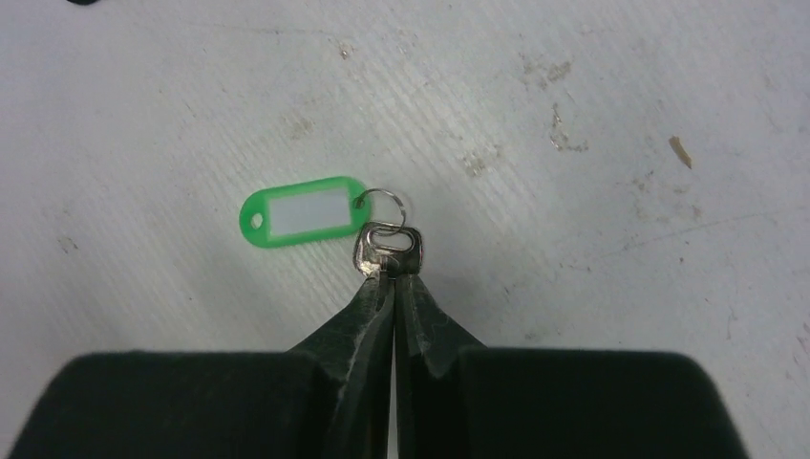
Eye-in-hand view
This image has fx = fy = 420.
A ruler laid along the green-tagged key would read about 0.043 m.
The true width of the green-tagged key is 0.021 m.
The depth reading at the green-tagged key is 0.152 m.
